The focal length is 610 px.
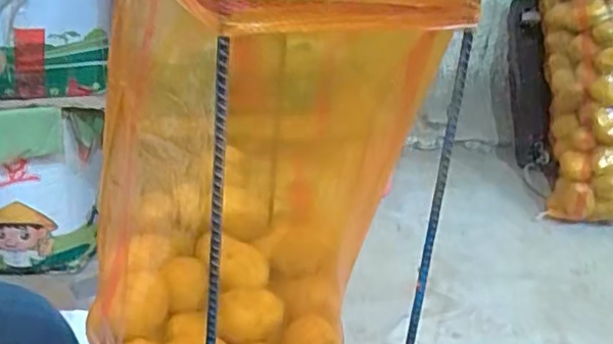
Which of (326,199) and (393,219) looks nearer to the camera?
(326,199)

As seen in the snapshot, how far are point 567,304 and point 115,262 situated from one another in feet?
2.975

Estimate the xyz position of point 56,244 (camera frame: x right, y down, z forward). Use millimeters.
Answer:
(-422, 122, 1016)

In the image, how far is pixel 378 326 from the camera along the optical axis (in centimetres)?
104.7

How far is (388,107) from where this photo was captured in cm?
96.9

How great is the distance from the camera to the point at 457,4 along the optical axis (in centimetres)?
41.5

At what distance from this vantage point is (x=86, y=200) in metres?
1.013

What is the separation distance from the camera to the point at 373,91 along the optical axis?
0.948m

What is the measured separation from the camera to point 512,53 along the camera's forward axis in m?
1.720

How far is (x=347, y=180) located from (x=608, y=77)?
0.674 m

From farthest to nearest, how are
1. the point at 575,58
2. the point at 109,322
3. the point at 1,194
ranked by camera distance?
the point at 575,58
the point at 1,194
the point at 109,322

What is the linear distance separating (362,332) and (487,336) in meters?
0.216

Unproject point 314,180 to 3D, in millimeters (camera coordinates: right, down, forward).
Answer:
(12, 13, 1055)

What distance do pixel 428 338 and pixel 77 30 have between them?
74.4 centimetres

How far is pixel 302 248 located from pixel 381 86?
34.9 cm

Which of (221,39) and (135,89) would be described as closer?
(221,39)

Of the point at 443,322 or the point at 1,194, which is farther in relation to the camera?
the point at 443,322

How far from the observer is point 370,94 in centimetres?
95.4

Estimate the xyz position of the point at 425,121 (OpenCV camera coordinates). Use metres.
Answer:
(0.306, -0.131, 1.599)

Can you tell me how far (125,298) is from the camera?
613 millimetres

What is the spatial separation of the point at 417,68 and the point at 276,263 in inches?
15.09

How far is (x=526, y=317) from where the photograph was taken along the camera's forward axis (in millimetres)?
1144

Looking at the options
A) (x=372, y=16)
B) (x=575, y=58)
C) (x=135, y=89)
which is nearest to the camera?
(x=372, y=16)
